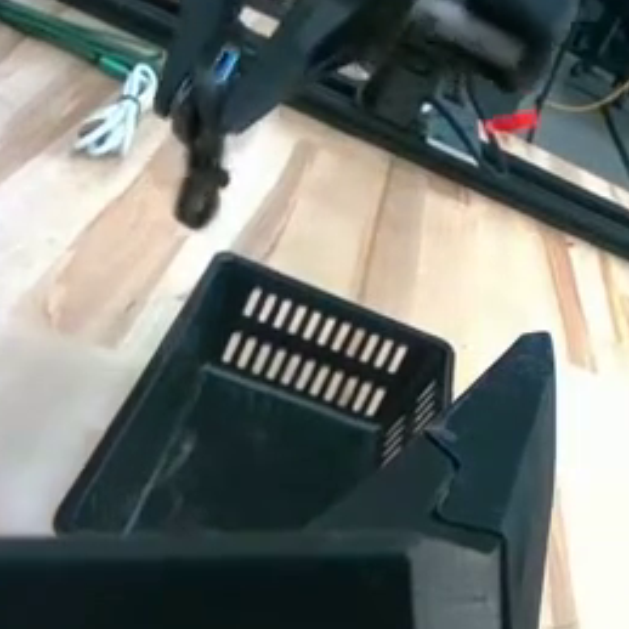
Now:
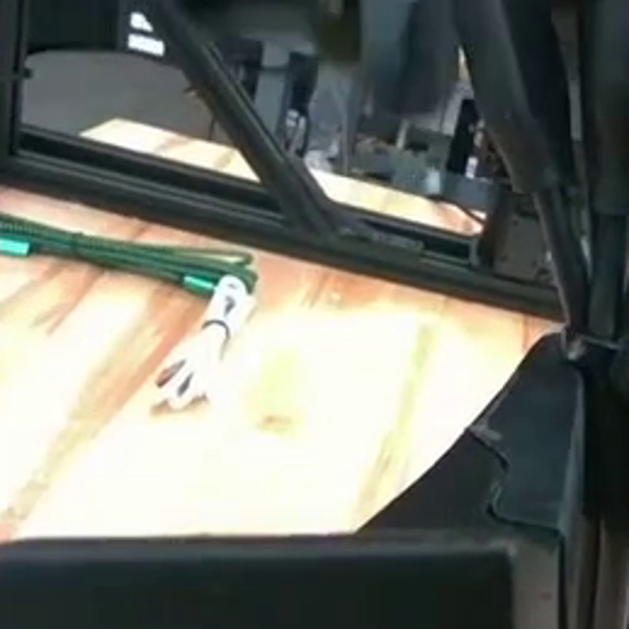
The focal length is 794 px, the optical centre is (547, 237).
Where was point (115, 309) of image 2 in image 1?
[38, 69]
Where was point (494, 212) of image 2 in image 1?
[383, 65]
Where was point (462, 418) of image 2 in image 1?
[327, 216]
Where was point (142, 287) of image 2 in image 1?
[61, 57]
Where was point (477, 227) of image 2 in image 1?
[365, 74]
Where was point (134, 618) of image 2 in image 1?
on the gripper
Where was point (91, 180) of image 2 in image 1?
out of view
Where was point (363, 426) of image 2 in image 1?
[245, 203]
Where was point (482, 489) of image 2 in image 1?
on the gripper
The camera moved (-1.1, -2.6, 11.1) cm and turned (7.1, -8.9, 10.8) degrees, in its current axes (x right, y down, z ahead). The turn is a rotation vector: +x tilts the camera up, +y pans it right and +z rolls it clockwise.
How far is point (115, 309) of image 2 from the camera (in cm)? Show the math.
In image 1: (38, 69)
Lens distortion: too large to triangulate
Estimated depth ≈ 42.0 cm
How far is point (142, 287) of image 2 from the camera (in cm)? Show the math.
In image 1: (61, 57)
Lens distortion: small
With the camera's turn undone = (61, 57) rotated by (-7.1, 8.9, -10.8) degrees = (208, 242)
Parallax in x = 208 - 142 = 66 px
Pixels from centre = 208 - 547 = -339 px
Depth = (focal length × move right - pixels from centre × move ahead) / parallax = (794 × (-1.1) - (-339) × 11.1) / 66 = (-873.4 - (-3762.9)) / 66 = 2889.5 / 66 = 43.8 cm
